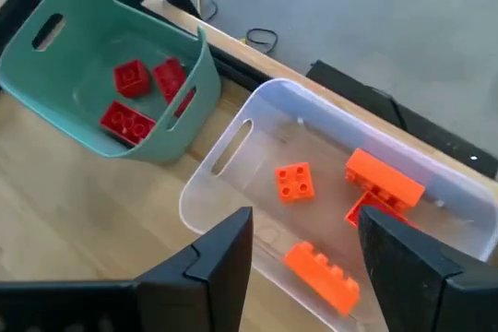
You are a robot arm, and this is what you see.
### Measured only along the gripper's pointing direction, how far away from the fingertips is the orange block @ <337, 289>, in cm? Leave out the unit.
9.2

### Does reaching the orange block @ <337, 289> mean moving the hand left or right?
right

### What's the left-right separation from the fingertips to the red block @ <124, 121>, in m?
left 0.181

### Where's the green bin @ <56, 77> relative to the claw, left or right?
left

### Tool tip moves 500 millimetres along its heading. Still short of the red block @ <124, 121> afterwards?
Nope

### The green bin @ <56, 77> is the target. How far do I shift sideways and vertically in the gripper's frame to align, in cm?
left 27.3, then up 3.2

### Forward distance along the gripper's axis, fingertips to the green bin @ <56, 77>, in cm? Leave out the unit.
26.4

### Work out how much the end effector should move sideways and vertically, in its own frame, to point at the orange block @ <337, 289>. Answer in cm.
right 3.4, then down 11.8

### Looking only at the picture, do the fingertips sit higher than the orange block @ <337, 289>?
Yep

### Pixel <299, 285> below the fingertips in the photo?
Yep

